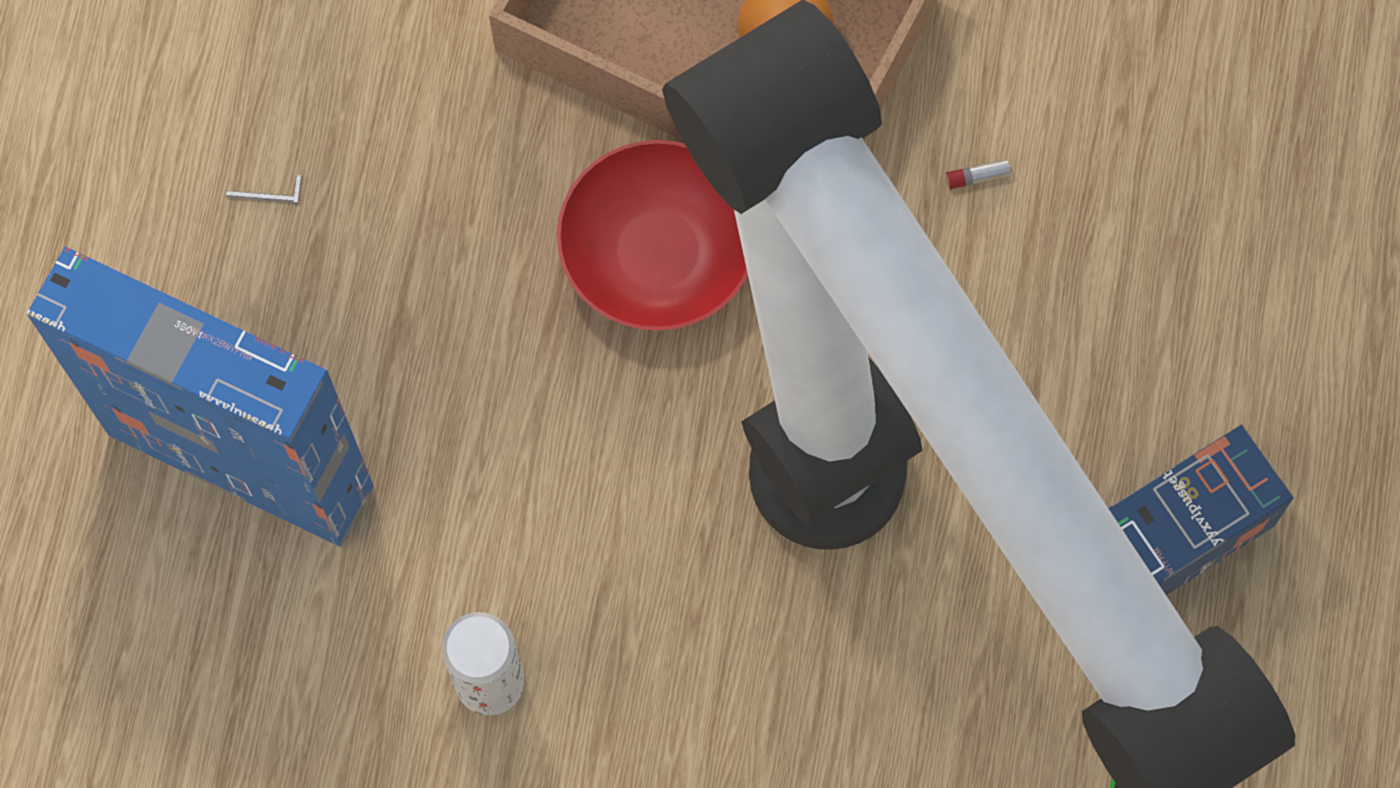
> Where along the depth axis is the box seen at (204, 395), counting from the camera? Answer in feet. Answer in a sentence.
As far as I can tell, the box seen at (204, 395) is 7.4 feet from the camera.
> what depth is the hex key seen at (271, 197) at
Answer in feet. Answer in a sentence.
The scene depth at the hex key seen at (271, 197) is 8.7 feet.
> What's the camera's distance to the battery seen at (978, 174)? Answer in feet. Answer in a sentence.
Measured from the camera, the battery seen at (978, 174) is 8.6 feet away.
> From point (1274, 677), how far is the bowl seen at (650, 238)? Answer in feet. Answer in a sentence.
The straight-line distance between point (1274, 677) and the bowl seen at (650, 238) is 2.0 feet.
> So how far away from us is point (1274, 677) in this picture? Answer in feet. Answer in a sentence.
In camera coordinates, point (1274, 677) has a depth of 8.3 feet.
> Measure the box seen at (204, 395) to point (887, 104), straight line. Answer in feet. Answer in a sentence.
Point (887, 104) lies at a distance from the box seen at (204, 395) of about 2.2 feet.
